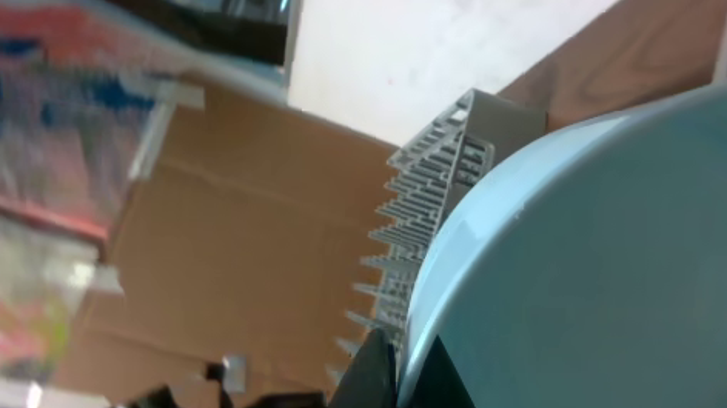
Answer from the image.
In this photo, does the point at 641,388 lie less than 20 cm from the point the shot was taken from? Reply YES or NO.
YES
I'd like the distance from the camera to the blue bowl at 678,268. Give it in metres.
Maybe 0.115 m.
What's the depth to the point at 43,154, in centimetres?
It's roughly 110.7 cm from the lens.
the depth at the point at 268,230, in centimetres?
It's about 115.7 cm away.
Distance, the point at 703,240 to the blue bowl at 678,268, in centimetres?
About 0.9 cm.
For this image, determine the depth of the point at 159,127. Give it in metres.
The depth is 1.151 m.
